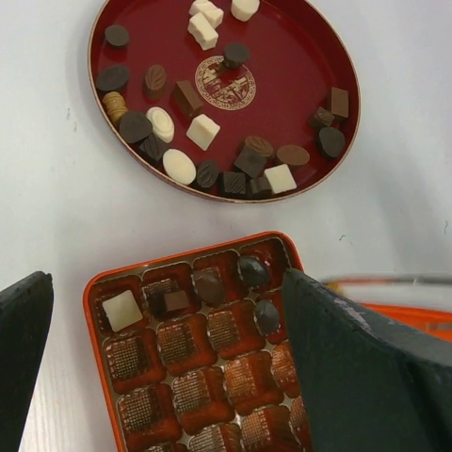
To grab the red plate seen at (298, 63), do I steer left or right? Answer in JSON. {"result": "right"}
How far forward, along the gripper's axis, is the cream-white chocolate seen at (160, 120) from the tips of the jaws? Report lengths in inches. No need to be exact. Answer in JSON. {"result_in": 10}
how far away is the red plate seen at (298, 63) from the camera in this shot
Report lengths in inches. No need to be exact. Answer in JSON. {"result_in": 19}
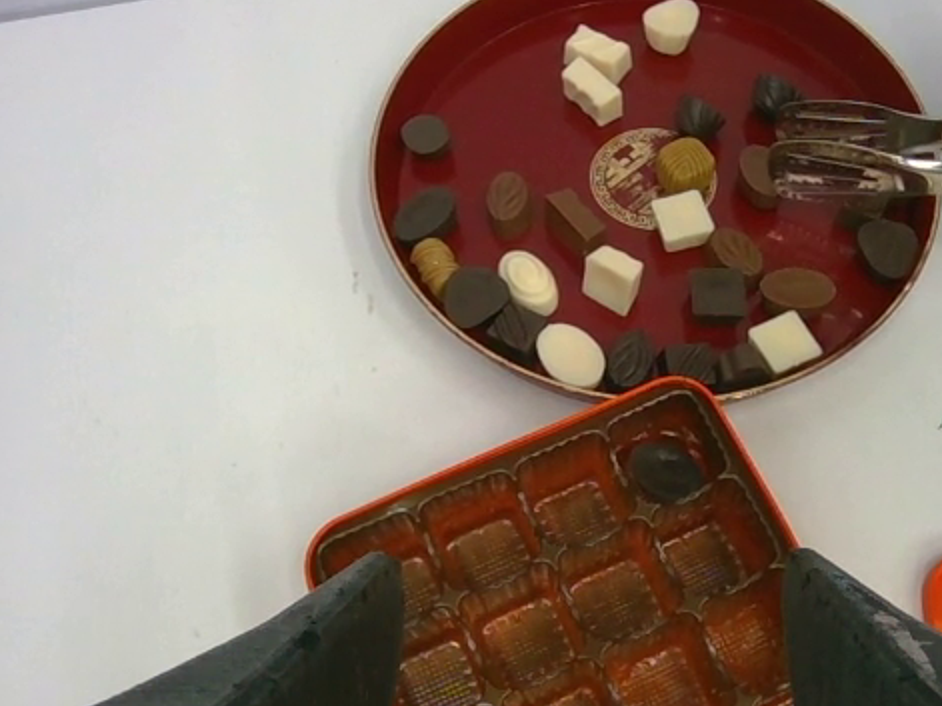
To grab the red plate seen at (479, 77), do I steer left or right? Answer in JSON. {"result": "left"}
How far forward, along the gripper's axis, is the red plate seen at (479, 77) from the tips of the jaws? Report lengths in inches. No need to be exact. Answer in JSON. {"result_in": 16}
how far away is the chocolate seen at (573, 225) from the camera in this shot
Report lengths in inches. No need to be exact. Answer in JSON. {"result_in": 17}
